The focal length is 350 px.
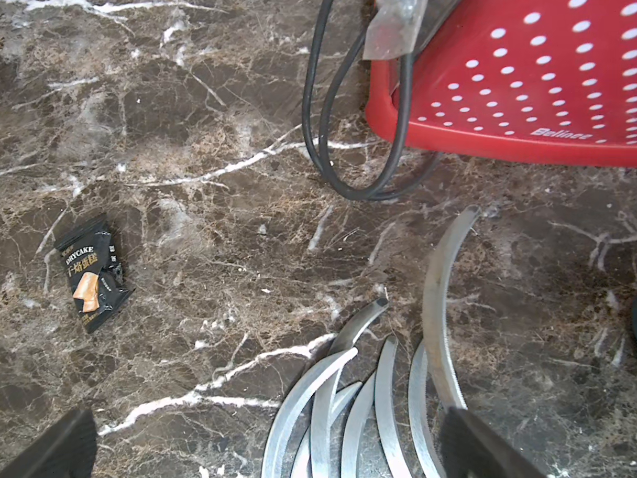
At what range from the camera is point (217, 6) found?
326mm

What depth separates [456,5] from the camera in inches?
7.94

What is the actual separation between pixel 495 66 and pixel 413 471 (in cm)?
28.3

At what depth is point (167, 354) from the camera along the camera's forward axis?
28.4 cm

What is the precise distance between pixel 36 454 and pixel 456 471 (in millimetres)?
99

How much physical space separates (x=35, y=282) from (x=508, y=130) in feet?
1.33

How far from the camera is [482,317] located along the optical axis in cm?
32.5

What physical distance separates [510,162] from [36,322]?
1.436ft

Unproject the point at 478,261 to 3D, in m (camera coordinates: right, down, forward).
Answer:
(0.135, 0.018, 0.330)

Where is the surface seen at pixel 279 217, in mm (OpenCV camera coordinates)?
(-37, -18, 311)

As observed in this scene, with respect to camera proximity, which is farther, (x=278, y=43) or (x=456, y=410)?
(x=278, y=43)

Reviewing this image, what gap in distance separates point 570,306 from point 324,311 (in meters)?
0.21

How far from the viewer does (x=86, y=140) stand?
294mm

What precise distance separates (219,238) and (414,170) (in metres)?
0.18

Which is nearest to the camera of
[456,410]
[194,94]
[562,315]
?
[456,410]

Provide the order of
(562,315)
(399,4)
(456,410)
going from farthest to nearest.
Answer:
(562,315) → (399,4) → (456,410)

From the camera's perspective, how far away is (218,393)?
287mm

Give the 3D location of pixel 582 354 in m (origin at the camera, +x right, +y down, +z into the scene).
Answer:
(0.217, 0.090, 0.333)

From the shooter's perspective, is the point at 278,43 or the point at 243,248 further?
the point at 278,43

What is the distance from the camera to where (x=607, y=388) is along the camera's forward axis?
1.090 feet

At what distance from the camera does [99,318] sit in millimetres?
266

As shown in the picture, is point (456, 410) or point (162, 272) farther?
point (162, 272)

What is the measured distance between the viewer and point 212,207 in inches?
11.94
